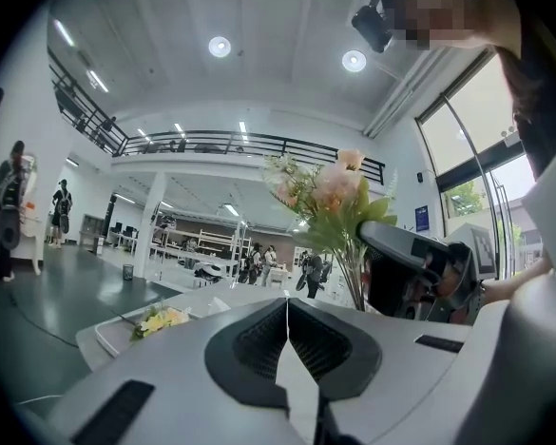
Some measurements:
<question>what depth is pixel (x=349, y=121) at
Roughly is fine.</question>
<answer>About 131 in.</answer>
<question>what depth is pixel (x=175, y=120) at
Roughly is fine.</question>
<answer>About 163 in.</answer>
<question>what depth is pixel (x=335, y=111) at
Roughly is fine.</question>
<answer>About 131 in.</answer>
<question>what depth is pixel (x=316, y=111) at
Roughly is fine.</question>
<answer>About 131 in.</answer>
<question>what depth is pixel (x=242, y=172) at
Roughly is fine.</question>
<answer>About 106 in.</answer>
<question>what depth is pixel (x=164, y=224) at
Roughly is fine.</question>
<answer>About 98 in.</answer>
